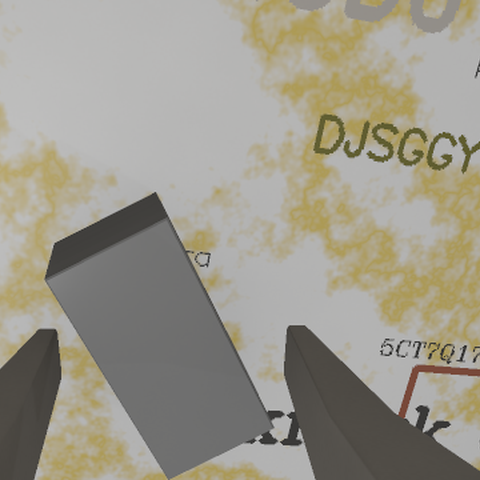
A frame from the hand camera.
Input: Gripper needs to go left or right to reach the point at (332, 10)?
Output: Right.
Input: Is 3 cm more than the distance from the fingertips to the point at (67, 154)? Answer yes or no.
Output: No.
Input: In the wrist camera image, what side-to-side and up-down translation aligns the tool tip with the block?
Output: Left: 0.4 cm; up: 0.9 cm.
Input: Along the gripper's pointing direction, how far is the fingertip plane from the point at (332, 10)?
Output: 3.2 cm.
